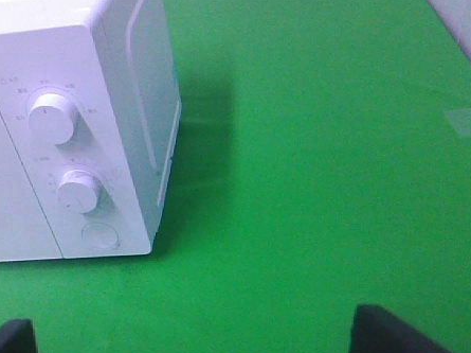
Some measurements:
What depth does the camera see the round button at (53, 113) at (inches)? about 16.0 in
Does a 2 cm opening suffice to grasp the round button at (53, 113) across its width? no
